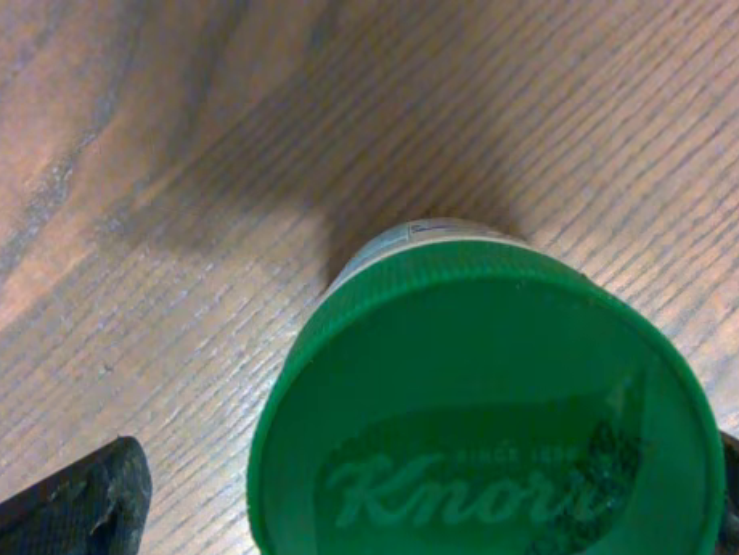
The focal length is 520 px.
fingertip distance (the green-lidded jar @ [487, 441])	27 mm
